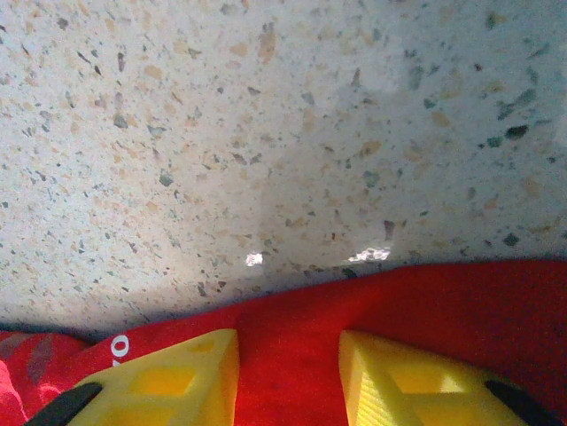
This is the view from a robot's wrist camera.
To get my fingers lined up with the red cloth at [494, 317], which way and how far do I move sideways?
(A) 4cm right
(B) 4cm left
(A) 4cm right

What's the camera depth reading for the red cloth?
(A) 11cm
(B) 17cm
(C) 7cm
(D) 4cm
(C) 7cm

